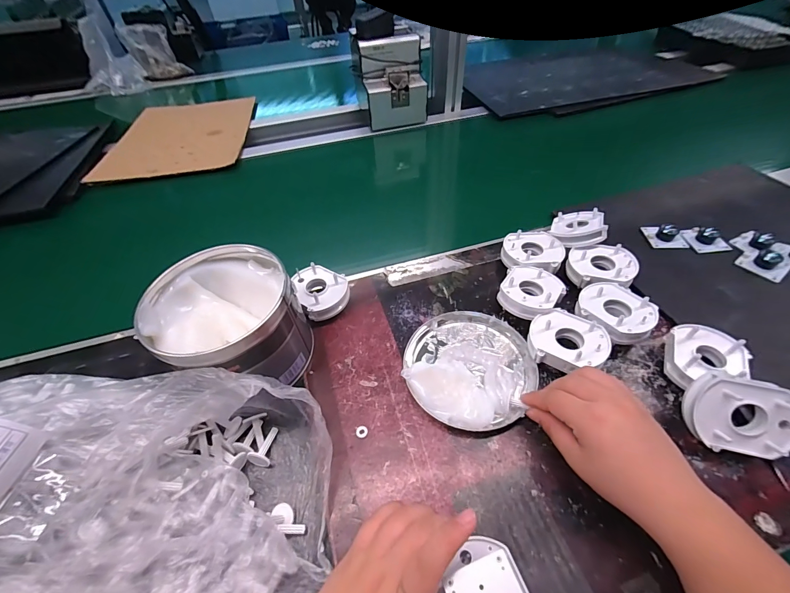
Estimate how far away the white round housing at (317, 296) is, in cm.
40.4
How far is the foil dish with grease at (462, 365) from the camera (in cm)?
34.3
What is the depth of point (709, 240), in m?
0.430
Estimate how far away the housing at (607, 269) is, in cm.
40.7
